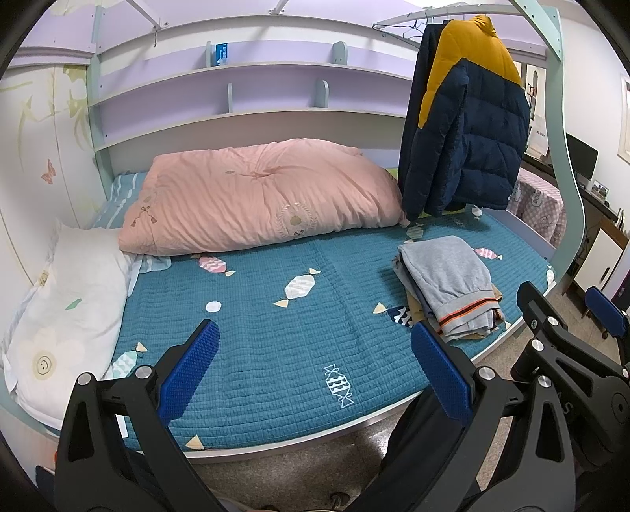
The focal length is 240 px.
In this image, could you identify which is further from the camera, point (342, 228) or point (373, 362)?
point (342, 228)

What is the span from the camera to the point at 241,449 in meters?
0.329

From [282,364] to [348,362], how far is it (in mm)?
141

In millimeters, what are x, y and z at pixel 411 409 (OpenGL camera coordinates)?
(206, -332, -416)

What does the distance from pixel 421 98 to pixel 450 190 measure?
0.333 metres

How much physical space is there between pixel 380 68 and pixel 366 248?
112.2 centimetres

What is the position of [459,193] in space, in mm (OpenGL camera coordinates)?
(554, 240, -795)

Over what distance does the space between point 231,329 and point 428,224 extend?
2.853 ft

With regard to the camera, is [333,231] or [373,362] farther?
[333,231]

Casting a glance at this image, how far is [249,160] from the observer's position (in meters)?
0.867

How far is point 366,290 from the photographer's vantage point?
2.161 ft

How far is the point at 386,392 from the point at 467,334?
0.242m

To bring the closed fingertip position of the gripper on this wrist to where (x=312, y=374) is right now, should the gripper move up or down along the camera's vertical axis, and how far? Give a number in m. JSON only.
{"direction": "down", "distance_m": 0.210}

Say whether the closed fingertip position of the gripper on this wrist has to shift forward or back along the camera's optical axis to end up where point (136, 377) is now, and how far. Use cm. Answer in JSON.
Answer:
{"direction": "back", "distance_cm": 6.9}

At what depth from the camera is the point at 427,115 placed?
56.6 centimetres

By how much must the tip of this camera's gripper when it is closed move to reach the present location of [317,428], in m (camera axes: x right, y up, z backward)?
(0.003, -0.291, -0.242)

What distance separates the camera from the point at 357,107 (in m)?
1.186

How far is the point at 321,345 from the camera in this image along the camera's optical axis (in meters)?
0.519

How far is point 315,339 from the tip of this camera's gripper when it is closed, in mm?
430

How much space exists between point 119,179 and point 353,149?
1.243 meters

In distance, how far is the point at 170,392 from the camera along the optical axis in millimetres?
65

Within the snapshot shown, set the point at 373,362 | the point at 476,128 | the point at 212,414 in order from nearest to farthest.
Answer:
1. the point at 212,414
2. the point at 373,362
3. the point at 476,128

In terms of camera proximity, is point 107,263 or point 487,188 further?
point 487,188

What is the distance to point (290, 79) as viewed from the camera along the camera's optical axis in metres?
0.983

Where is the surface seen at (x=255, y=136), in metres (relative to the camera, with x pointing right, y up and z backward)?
(-0.307, 0.604, -1.099)

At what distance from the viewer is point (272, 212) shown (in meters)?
0.724

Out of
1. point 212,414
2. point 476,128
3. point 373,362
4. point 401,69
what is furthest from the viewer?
point 401,69
